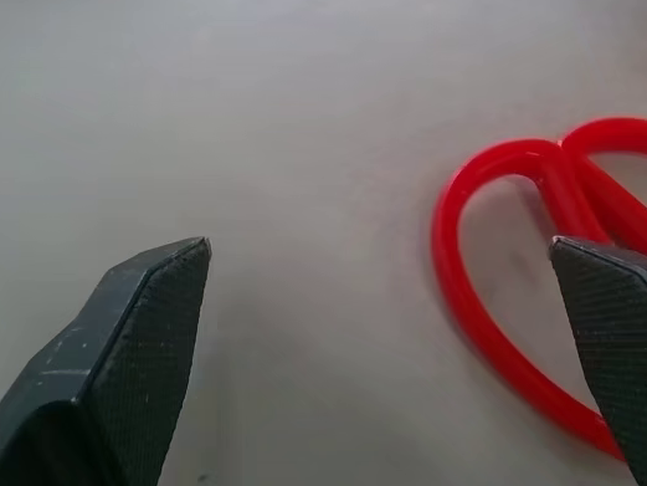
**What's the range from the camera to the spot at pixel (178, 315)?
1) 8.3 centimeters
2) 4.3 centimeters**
1)

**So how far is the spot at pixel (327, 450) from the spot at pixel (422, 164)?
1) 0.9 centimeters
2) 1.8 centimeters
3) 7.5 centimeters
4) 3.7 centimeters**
3)

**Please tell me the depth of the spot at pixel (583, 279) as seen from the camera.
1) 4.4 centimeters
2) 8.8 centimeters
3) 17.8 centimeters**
2)

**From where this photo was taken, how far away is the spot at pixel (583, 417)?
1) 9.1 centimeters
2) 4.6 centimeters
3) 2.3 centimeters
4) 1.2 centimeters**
1)

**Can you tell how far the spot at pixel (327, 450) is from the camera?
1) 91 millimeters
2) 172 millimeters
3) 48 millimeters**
1)

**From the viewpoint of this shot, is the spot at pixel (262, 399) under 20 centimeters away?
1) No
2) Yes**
2)

